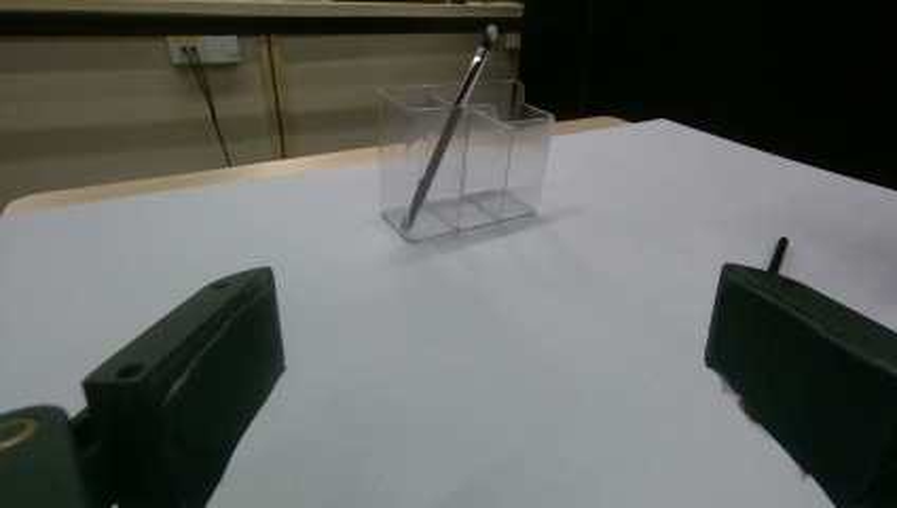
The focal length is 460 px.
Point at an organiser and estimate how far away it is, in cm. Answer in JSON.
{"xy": [466, 157], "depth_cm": 33.0}
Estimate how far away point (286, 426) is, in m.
0.206
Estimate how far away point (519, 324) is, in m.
0.275
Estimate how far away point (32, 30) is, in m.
0.863
